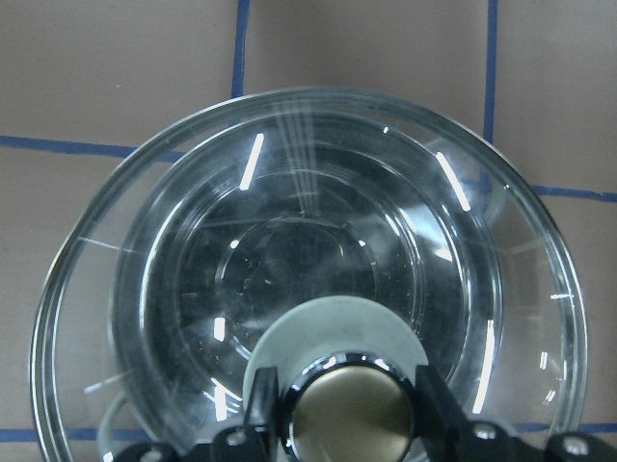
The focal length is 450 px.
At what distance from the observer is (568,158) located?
1.435ft

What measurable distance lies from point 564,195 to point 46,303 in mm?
442

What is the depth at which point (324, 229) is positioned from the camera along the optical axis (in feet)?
0.814

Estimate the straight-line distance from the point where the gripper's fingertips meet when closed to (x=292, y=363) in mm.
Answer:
22

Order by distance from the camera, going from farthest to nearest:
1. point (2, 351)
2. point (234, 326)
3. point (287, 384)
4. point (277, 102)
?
point (2, 351)
point (234, 326)
point (277, 102)
point (287, 384)

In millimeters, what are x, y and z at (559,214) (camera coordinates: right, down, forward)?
(242, -16, 436)

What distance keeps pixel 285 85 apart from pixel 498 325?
0.860 ft

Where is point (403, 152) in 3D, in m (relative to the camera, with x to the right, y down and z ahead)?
(0.046, -0.040, 0.228)

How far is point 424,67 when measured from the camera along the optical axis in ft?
1.345

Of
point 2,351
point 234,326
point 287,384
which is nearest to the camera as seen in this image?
point 287,384

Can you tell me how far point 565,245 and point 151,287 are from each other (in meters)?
0.206

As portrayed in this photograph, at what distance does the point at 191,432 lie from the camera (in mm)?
222

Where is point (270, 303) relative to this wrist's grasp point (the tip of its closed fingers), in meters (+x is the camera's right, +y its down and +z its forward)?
(-0.035, -0.018, 0.086)

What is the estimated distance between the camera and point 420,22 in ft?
1.344

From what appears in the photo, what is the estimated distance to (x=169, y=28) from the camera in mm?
372

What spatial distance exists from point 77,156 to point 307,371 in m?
0.305

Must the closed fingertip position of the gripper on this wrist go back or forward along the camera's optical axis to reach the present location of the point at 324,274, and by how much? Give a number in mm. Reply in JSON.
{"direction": "forward", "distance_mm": 88}

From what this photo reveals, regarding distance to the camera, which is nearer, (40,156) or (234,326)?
(234,326)

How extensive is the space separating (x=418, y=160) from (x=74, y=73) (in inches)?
11.57

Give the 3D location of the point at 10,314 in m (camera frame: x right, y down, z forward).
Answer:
(-0.241, 0.067, 0.353)

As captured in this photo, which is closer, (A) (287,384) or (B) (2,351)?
(A) (287,384)

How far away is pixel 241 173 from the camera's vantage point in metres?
0.228

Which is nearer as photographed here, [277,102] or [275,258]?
[277,102]

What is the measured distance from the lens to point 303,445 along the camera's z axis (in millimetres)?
142

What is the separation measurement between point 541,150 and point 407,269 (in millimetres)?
270

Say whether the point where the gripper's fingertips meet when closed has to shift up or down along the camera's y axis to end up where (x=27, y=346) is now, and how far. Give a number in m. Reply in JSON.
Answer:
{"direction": "down", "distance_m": 0.035}

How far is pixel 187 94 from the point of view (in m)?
0.375
